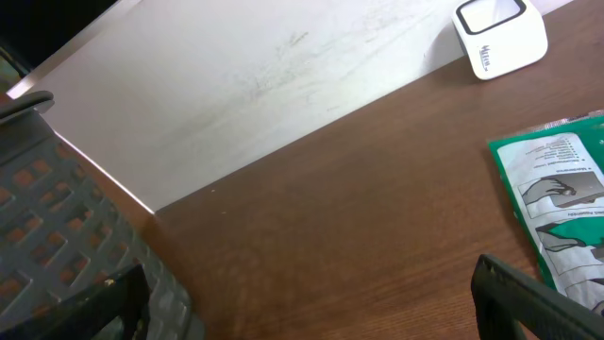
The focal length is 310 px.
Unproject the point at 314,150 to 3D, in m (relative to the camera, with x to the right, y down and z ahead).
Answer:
(0.021, -0.036, 0.564)

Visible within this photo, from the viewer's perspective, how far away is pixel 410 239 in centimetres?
29.9

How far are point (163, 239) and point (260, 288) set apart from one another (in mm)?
343

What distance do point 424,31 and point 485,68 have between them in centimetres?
14.6

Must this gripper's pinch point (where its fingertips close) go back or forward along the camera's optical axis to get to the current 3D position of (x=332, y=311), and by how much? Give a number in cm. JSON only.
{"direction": "forward", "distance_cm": 18.6}

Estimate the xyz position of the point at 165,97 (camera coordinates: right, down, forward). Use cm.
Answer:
(-27.3, -14.5, 60.7)

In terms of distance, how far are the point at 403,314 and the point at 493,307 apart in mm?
192

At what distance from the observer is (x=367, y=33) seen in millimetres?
535

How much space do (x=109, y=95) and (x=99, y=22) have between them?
13.7 cm

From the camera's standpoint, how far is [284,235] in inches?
16.14

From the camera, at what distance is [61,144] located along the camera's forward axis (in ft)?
0.949

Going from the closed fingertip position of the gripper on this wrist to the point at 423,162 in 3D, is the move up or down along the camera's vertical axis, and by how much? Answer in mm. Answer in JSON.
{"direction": "up", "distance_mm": 43}

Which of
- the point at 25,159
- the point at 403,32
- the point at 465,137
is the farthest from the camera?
the point at 403,32

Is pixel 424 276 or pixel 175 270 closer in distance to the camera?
pixel 424 276

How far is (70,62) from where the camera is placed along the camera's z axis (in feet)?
1.907

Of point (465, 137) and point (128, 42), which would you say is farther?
point (128, 42)

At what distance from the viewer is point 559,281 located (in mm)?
198

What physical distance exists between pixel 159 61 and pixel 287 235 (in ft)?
1.369

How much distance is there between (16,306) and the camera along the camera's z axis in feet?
0.680

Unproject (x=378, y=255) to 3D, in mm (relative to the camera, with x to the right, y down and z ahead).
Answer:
(75, 84, 304)

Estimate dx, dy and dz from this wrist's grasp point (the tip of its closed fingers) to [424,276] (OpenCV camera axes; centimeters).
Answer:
(10.5, 5.7, 16.6)

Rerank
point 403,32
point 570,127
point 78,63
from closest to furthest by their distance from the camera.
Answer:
1. point 570,127
2. point 403,32
3. point 78,63

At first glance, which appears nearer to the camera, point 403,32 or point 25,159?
point 25,159

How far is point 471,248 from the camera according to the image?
0.846ft

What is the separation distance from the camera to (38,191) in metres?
0.251

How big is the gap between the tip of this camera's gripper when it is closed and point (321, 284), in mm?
234

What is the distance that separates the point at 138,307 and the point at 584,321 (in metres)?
0.108
